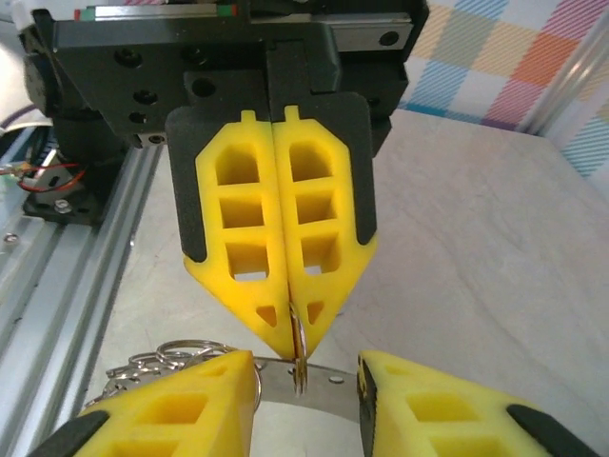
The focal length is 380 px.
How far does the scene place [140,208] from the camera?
38.4 cm

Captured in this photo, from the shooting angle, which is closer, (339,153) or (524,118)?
(339,153)

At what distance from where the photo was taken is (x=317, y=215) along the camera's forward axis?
10.2cm

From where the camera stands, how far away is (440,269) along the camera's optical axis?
0.42 metres

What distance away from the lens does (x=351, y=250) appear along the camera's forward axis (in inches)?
3.83

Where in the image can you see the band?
(328, 386)

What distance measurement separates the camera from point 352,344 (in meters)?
0.34

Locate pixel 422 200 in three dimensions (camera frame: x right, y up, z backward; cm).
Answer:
(16.7, 4.0, -50.7)

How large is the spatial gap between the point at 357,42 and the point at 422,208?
409 mm

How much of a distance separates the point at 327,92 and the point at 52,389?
28.1cm

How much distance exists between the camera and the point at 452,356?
1.149 feet

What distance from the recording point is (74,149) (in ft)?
1.20

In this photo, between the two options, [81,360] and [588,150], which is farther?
[588,150]

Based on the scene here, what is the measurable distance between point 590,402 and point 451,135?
0.45m

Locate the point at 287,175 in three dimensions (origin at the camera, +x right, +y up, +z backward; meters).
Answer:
(-0.003, 0.014, -0.094)

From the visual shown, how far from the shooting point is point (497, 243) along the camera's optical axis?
481 mm

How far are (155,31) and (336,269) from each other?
0.07m

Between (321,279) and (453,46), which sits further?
(453,46)
